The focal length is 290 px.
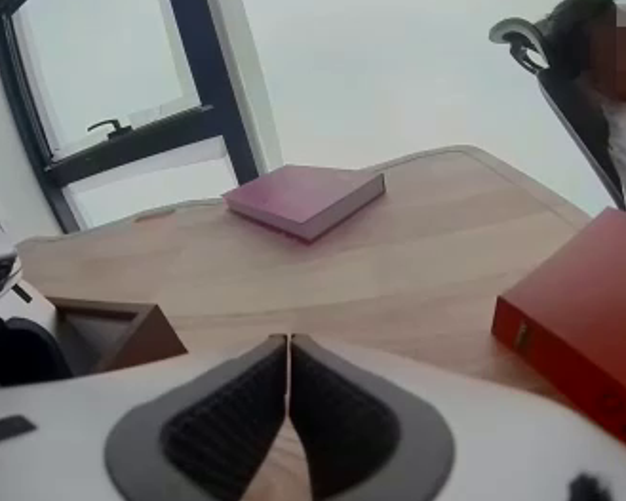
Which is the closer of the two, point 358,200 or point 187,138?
point 358,200

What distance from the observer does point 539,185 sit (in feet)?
1.07

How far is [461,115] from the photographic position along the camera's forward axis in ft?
2.73

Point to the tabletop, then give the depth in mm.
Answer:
[436, 263], 268 mm

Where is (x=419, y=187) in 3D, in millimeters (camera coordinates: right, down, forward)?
(160, -90, 410)

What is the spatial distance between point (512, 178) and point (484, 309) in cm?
26.1

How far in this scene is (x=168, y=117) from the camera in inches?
32.54

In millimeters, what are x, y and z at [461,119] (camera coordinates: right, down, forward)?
(506, -419, 840)

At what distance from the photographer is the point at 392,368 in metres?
0.09

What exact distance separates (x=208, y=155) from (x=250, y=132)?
19.0 cm

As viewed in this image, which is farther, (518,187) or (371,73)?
(371,73)

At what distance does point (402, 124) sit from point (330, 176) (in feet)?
1.87

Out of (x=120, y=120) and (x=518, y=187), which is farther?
(x=120, y=120)

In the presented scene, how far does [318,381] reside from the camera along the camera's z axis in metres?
0.09

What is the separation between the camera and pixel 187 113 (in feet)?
2.59

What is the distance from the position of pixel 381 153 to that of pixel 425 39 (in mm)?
396

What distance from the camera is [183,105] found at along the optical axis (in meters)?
0.83

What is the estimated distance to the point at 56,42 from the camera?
0.67 m
